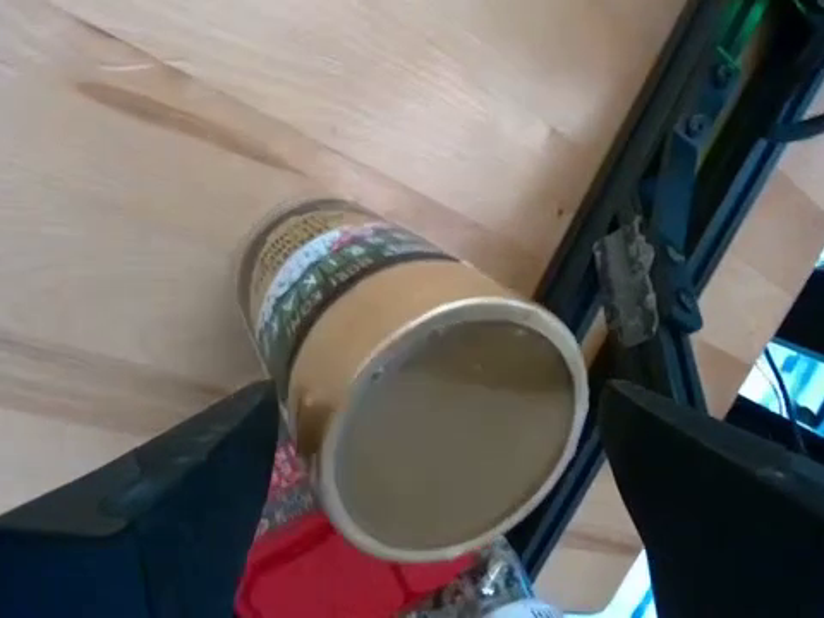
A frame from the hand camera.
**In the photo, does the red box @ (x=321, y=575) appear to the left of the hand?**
Yes.

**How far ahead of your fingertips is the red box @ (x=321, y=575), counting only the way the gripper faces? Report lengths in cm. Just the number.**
1.6

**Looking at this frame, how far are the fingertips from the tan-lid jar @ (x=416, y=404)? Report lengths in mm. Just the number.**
7

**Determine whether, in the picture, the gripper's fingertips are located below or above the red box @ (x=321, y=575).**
Above.

